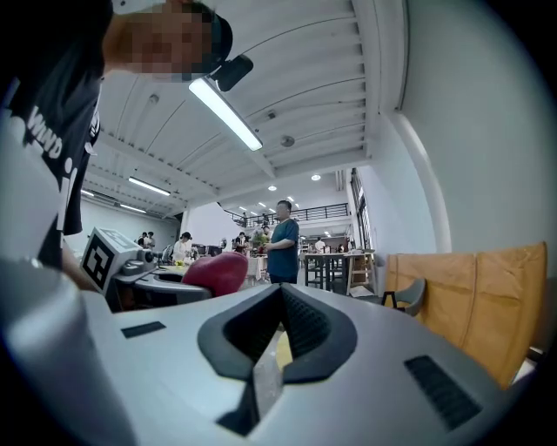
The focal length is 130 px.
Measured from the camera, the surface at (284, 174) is 2.65 meters away.
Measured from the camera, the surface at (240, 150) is 2.18 meters away.
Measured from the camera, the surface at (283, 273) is 1.43 meters away.
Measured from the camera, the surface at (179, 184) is 3.06 meters away.
